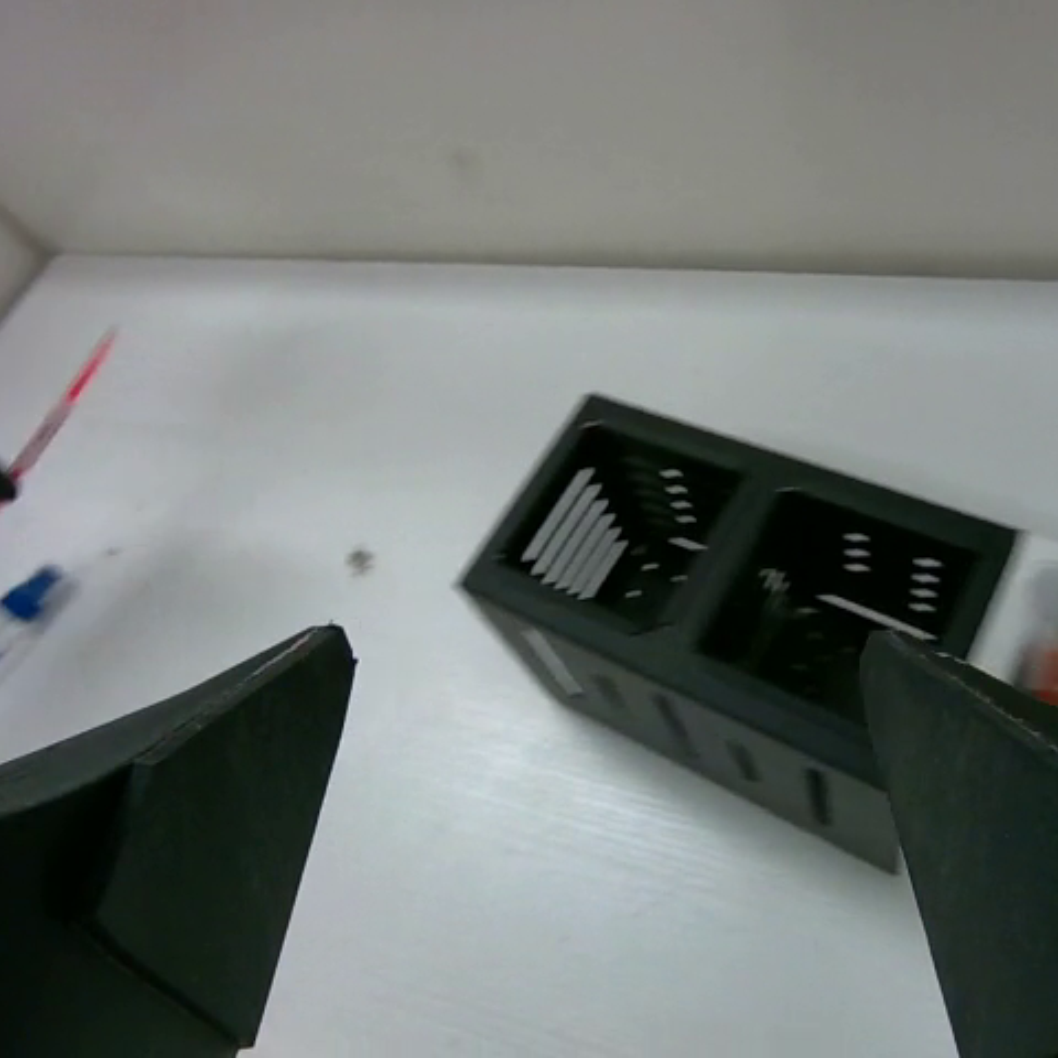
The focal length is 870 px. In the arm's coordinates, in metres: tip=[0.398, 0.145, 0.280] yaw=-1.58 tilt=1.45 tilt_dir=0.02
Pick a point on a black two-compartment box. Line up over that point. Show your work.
Black two-compartment box: pixel (688, 583)
Going straight down, the gripper lands at: (768, 921)
Gap right in the image ≈ -0.007 m
Gap up in the image ≈ 0.097 m
Image right, in the arm's axes = (cos(yaw), sin(yaw)) = (cos(-1.58), sin(-1.58)) = (-0.009, -1.000)
Image up, in the arm's axes = (-sin(yaw), cos(yaw)) = (1.000, -0.009)
Move = gap right × image right + gap up × image up = -0.007 × (-0.009, -1.000) + 0.097 × (1.000, -0.009) = (0.097, 0.006) m
New position = tip + move = (0.398, 0.145) + (0.097, 0.006) = (0.495, 0.151) m
Length of the move = √(0.097² + 0.006²) = 0.097 m
Lined up before moving (within 0.02 m)? 0.097 ≥ 0.02, so no
